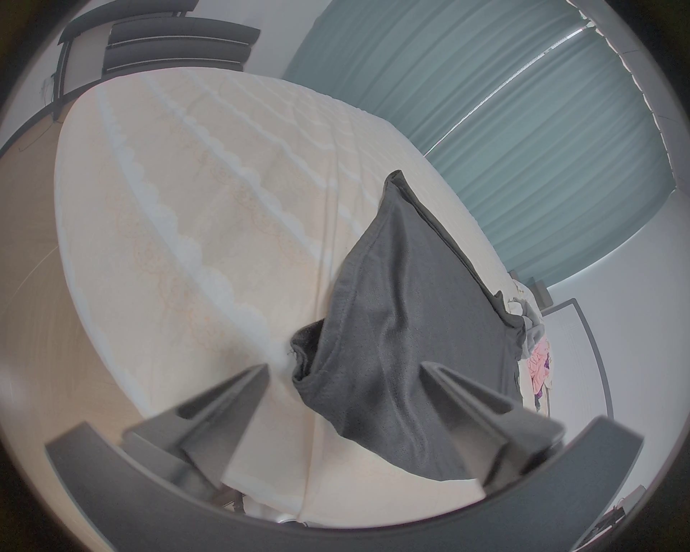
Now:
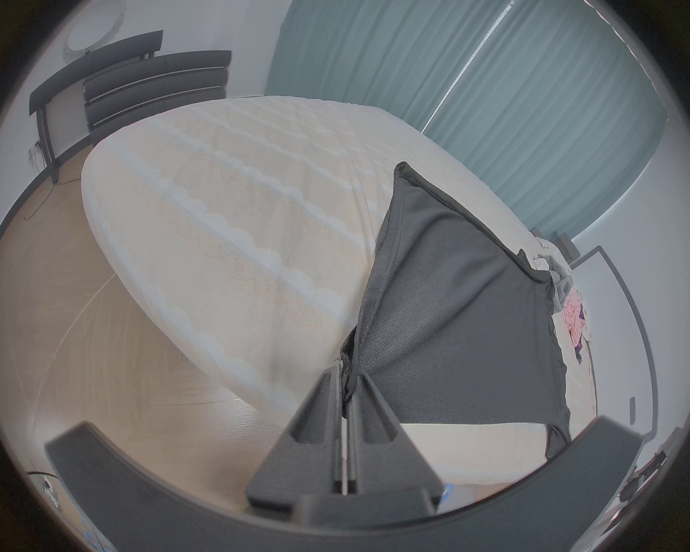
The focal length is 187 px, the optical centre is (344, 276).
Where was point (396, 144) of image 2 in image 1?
[394, 157]
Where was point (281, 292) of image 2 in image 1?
[188, 298]
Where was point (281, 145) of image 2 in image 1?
[262, 124]
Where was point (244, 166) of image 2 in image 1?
[207, 137]
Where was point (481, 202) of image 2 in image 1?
[467, 235]
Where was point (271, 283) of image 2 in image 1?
[179, 284]
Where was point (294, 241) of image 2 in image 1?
[227, 234]
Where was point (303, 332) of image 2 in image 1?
[203, 357]
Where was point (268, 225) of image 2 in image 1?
[202, 208]
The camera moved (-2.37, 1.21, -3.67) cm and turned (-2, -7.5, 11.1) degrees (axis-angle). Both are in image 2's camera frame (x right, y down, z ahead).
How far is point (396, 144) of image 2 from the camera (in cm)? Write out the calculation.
In image 1: (394, 157)
Lens distortion: too large to triangulate
Depth by eye ≈ 48.7 cm
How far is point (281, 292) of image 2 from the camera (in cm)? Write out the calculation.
In image 1: (188, 298)
Lens distortion: too large to triangulate
Depth by eye ≈ 13.0 cm
